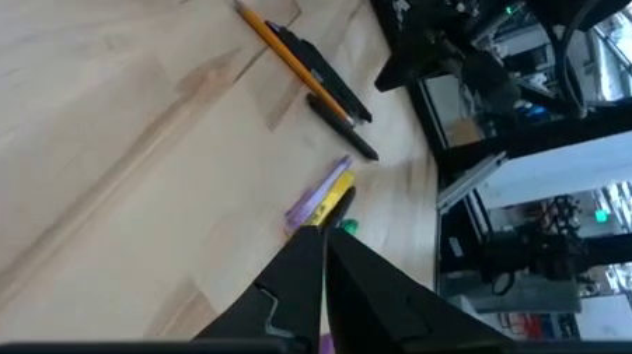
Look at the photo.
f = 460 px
If the orange pencil at (244, 10) were pushed straight toward the yellow marker at (344, 182), which way would it move from the camera's view, right or left? Right.
Swiping the yellow marker at (344, 182) away from the gripper: left or right, from the camera's view? Right.
